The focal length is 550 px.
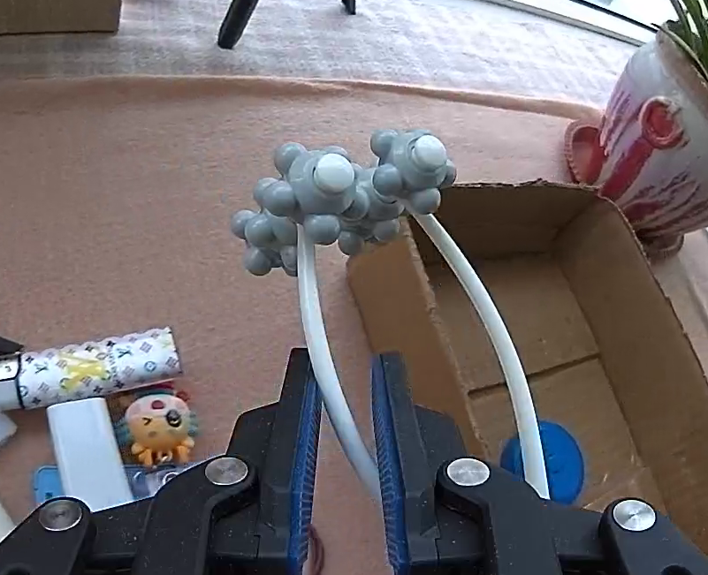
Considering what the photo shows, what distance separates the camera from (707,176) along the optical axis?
32.2 centimetres

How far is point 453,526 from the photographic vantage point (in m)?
0.07

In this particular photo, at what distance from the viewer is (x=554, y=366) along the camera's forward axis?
0.31 meters

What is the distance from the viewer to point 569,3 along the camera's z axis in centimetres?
64.9

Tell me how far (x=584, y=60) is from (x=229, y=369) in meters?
0.59

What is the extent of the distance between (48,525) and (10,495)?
0.15 m

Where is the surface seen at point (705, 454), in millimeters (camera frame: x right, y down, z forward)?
(207, 106, 264)

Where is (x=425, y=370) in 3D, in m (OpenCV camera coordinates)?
(0.030, 0.035, 0.226)

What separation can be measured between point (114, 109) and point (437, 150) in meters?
0.24

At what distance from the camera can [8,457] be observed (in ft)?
0.59

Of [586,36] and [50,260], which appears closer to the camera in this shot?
[50,260]

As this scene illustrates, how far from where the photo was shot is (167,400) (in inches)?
8.03

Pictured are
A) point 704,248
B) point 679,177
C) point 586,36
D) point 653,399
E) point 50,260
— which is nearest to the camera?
point 50,260

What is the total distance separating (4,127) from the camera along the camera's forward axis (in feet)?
0.81

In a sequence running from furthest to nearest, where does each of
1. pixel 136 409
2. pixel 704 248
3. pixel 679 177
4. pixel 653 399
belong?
pixel 704 248 > pixel 679 177 > pixel 653 399 > pixel 136 409

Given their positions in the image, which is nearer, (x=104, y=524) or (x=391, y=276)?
(x=104, y=524)

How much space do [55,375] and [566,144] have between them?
0.42 m

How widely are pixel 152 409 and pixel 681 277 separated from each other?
17.16 inches

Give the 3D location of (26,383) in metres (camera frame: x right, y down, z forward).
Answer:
(-0.125, 0.041, 0.181)

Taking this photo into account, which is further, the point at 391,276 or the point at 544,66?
the point at 544,66

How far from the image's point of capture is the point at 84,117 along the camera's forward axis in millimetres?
270

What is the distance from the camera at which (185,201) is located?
272 mm

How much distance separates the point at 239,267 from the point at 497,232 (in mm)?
148
